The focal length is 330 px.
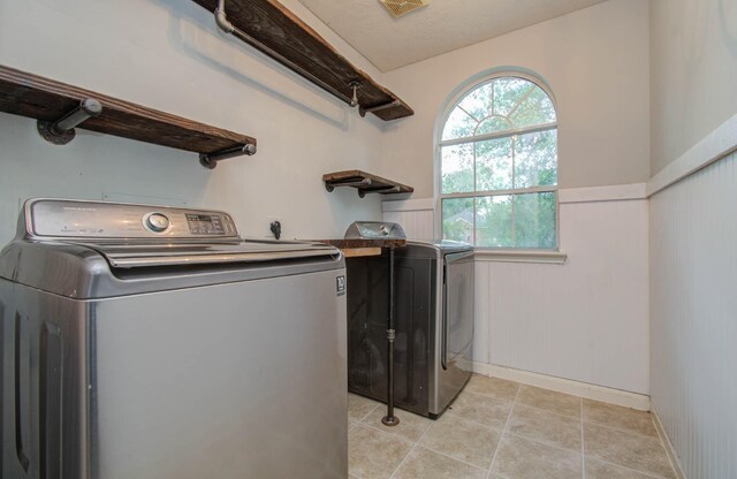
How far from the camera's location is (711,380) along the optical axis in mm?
1178

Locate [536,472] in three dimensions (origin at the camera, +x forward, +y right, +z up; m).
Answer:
(1.50, 0.77, -1.07)

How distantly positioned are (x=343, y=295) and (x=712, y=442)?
1.39 metres

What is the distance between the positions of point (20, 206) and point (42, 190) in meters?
0.08

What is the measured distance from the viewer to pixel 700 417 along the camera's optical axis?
4.09ft

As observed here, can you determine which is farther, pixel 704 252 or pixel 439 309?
pixel 439 309

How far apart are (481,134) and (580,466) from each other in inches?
88.9

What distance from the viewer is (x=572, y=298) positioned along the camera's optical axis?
2.26 meters

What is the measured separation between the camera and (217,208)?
1644mm

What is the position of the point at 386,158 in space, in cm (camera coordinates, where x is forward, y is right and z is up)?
(308, 17, 76)

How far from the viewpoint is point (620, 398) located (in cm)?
211

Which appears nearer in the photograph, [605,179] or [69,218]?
[69,218]

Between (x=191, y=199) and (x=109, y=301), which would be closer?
(x=109, y=301)

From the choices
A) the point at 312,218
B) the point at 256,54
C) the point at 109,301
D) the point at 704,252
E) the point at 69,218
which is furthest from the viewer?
the point at 312,218

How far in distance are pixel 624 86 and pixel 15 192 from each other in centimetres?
309

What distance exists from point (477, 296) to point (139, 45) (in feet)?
8.29

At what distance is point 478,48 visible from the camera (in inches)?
103

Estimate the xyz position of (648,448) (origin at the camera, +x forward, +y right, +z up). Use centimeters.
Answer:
(167, 143, -106)

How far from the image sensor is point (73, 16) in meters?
1.17

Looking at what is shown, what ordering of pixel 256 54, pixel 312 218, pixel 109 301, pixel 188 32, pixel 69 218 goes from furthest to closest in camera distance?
pixel 312 218, pixel 256 54, pixel 188 32, pixel 69 218, pixel 109 301

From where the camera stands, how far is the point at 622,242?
2.11 meters

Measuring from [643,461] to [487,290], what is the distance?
1248 mm

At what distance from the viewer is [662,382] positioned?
177cm
